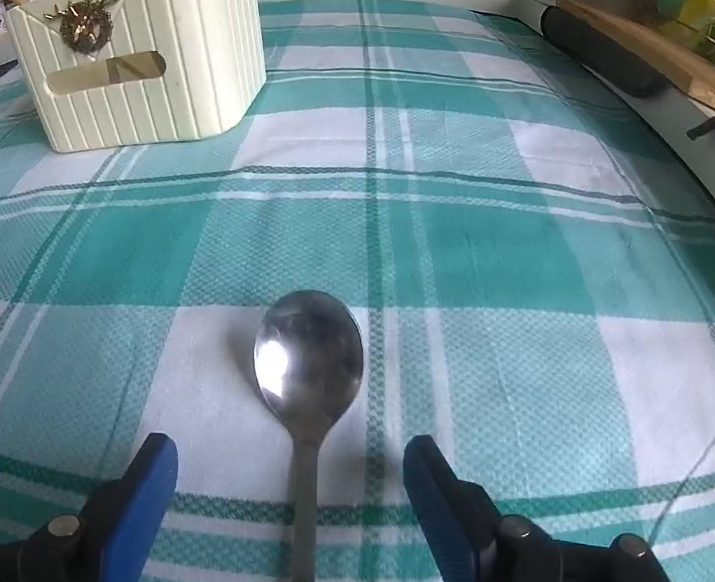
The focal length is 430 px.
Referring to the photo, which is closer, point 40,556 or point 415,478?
point 40,556

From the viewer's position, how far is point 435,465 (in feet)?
0.321

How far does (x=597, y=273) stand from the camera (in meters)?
0.187

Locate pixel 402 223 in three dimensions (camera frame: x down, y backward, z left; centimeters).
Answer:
(-3.2, -20.1, -2.1)

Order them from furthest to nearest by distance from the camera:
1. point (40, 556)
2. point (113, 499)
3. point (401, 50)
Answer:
point (401, 50), point (113, 499), point (40, 556)

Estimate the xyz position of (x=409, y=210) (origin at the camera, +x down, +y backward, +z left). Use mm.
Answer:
(-39, -208, -26)

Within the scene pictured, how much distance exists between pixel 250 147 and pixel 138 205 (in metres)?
0.077

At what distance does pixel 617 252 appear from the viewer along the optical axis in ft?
0.652

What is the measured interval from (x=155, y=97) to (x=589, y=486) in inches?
11.68

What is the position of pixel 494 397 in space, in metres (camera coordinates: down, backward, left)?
(0.036, -0.142, -0.048)

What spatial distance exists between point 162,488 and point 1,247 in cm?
20.0

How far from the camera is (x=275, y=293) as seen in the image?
0.556 ft

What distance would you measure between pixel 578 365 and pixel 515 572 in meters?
0.111

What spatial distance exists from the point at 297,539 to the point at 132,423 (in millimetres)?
69

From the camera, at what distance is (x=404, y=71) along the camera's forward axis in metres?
0.343

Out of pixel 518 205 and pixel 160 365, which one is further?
pixel 518 205

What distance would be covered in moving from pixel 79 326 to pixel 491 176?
0.224m

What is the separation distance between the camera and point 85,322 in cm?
15.5

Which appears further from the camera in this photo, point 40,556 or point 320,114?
point 320,114

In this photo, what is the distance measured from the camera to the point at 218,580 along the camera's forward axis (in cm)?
9.7

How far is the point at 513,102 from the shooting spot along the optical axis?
0.315 meters

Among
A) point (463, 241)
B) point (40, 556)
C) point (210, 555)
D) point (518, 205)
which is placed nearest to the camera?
point (40, 556)

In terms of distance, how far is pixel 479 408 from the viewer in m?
0.139
